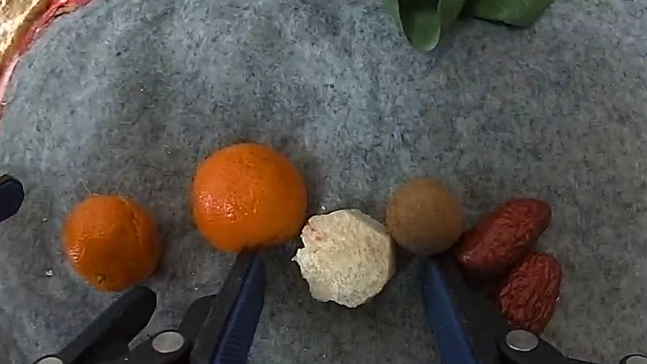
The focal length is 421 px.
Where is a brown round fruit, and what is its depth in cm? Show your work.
Position in the image: (424, 215)
Opposite edges: (405, 182), (444, 250)
Span in the image = √((444 - 405)² + (250 - 182)²) = 78 px
True span ≈ 2.1 cm
Depth = focal length × true span / span in the image = 421 × 2.1 / 78 = 11.3 cm
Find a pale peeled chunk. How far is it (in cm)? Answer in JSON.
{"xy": [344, 265], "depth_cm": 11.0}
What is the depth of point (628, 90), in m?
0.118
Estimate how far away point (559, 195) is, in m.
0.117
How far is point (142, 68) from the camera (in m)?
0.157
